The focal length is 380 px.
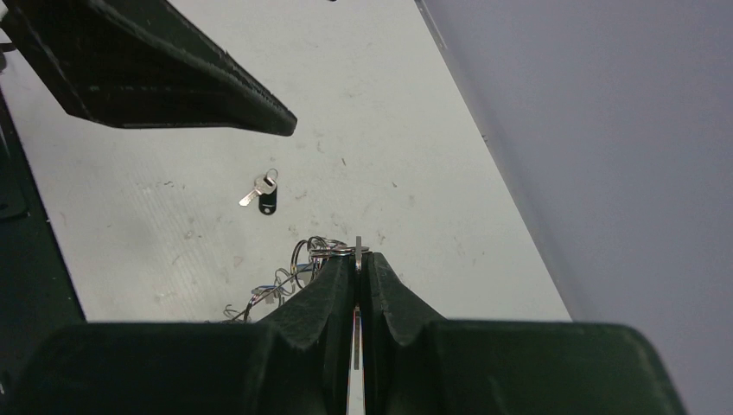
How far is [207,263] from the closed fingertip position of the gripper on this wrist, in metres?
0.31

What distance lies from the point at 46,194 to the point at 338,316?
398mm

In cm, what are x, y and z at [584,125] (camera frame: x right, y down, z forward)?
(39.4, -14.5, 66.5)

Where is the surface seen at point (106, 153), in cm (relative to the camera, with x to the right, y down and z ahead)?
(-27.1, -5.6, 39.1)

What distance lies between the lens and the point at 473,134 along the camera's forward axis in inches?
29.95

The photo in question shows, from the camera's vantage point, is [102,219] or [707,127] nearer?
[102,219]

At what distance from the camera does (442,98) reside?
0.74 metres

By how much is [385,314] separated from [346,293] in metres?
0.03

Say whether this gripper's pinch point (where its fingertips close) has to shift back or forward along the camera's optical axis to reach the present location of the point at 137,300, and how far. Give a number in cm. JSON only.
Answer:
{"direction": "forward", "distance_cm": 21.4}

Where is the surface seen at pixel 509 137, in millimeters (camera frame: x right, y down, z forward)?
(304, -144, 783)

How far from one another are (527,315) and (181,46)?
2.289 feet

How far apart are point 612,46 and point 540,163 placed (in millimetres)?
233

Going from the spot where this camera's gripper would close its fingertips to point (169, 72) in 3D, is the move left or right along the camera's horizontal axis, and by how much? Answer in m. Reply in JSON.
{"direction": "left", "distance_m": 0.065}

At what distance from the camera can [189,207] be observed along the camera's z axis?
41.8 centimetres

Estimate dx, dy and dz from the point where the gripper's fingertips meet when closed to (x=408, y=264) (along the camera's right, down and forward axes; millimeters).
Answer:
(69, 68, 411)

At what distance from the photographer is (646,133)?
597 millimetres

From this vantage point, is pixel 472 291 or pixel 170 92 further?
pixel 472 291

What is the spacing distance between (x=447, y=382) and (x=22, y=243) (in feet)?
1.40

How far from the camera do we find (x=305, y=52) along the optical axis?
1.936 ft

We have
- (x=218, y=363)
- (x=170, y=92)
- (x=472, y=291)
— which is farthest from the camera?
(x=472, y=291)

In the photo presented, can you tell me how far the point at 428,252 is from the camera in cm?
59.0

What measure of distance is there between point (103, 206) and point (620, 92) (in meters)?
0.74

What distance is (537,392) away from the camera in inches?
1.17

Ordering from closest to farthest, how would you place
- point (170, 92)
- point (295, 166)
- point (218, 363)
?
point (218, 363), point (170, 92), point (295, 166)

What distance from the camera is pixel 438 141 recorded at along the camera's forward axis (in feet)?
2.28

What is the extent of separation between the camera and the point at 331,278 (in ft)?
0.34

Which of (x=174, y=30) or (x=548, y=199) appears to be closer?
(x=174, y=30)
